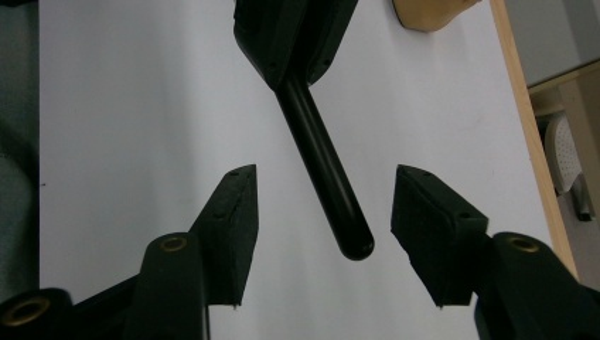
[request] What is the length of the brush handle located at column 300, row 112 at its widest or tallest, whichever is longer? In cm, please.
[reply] approx. 6.7 centimetres
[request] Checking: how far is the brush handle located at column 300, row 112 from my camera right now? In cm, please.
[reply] approx. 10.8 centimetres
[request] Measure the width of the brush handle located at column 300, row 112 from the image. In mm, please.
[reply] approx. 11 millimetres
